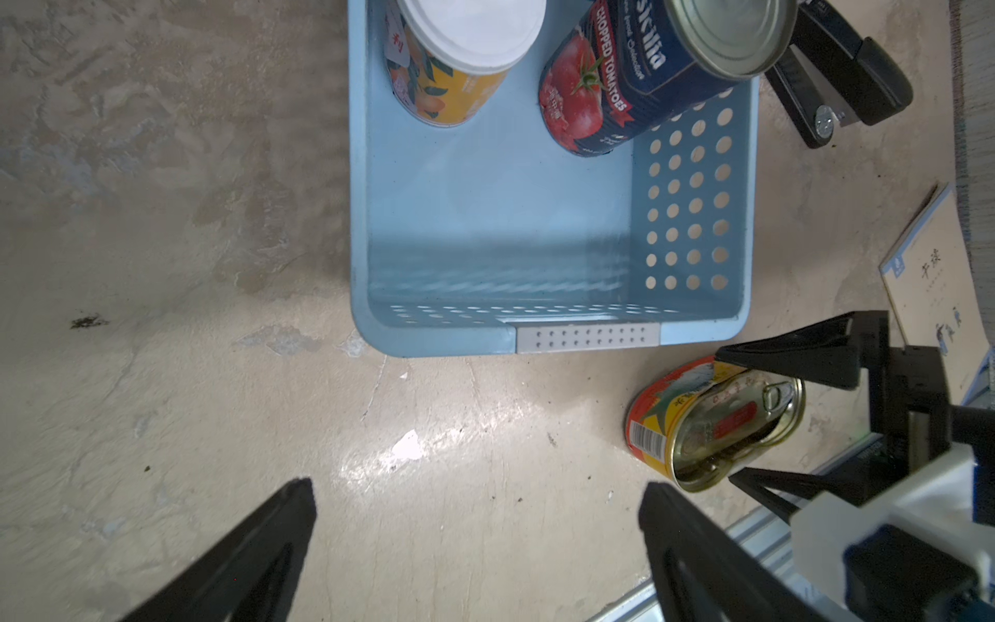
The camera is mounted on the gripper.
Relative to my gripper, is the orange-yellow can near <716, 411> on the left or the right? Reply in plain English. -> Pretty sure it's right.
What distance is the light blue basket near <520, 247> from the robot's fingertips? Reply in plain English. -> Close to 16.7 cm.
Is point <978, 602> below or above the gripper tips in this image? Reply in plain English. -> Point <978, 602> appears below the gripper tips in the image.
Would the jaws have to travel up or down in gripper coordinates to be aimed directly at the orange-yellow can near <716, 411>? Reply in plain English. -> You'd move down.
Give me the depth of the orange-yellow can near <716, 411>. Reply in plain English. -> The depth is 25.9 cm.
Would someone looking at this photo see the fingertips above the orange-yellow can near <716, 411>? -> No.
